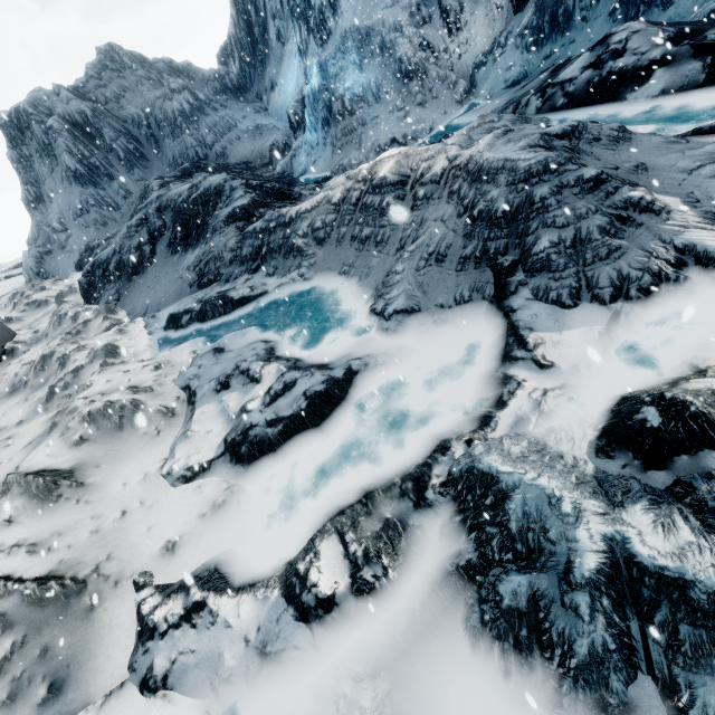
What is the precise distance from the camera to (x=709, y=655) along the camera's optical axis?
249 cm

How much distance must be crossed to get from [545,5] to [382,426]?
18.7 m

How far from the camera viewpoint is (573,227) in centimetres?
575

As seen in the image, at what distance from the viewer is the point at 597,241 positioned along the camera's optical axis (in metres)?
5.50

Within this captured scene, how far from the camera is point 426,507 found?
4184 millimetres

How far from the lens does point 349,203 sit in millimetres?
10461

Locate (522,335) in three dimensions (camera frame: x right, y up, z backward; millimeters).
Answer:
(2436, 322, -5285)

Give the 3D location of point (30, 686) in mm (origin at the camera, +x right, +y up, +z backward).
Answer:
(-3924, -3951, -4293)

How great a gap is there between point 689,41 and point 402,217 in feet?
28.5

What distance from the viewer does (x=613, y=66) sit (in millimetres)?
10172

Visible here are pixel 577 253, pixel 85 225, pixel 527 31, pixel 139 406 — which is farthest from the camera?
pixel 85 225

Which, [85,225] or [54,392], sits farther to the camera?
[85,225]

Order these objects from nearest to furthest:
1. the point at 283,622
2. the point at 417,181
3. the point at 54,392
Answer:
the point at 283,622 < the point at 417,181 < the point at 54,392

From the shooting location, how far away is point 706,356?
13.6 ft

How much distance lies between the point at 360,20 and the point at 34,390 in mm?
26199

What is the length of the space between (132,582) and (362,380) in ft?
14.6

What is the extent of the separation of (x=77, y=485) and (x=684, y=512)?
866 centimetres

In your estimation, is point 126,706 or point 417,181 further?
point 417,181

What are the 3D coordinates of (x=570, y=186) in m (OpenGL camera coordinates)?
(3.55, 2.86, -5.96)

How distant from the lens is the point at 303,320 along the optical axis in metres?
9.27

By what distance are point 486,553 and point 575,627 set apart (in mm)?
880

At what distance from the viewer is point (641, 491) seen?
129 inches
